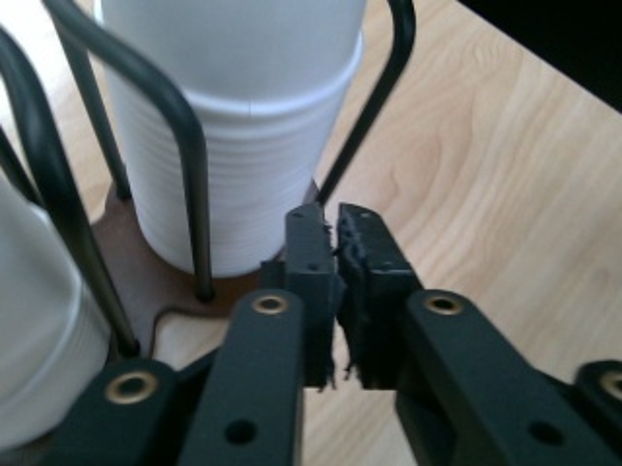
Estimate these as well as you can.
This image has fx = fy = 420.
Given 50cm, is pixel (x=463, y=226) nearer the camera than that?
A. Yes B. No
A.
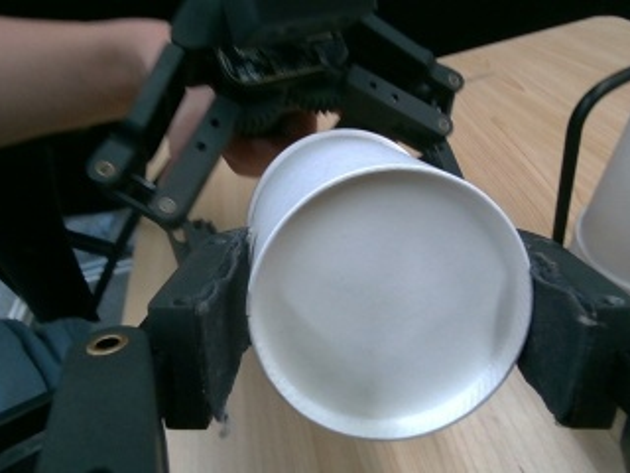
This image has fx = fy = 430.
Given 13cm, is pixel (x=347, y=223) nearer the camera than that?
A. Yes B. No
A.
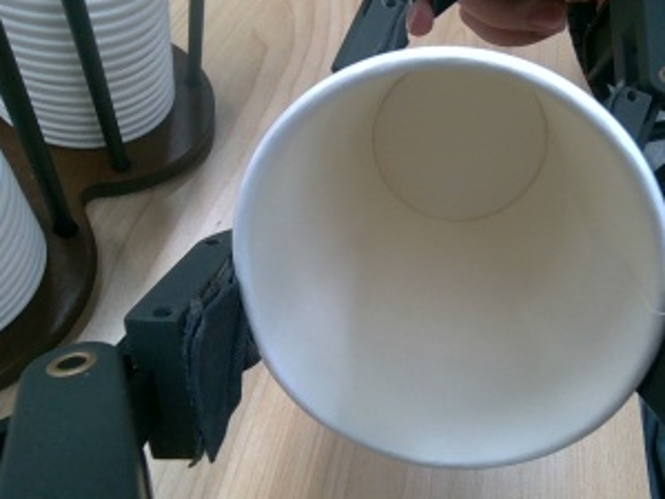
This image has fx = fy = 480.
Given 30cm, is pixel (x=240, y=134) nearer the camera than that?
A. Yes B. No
A.
